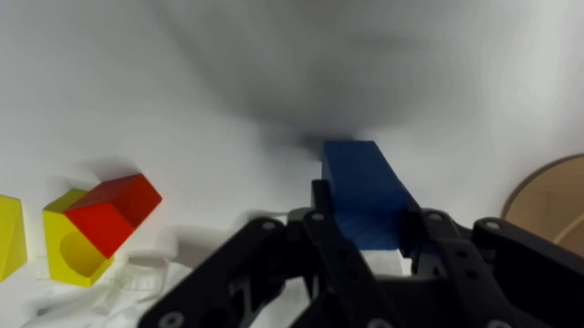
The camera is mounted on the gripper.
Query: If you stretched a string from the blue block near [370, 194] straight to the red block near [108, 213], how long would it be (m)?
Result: about 0.150 m
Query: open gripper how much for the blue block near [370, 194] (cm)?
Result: about 3.3 cm
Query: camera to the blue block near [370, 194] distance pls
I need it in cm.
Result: about 13.7 cm
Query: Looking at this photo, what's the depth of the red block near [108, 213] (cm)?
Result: about 19.3 cm
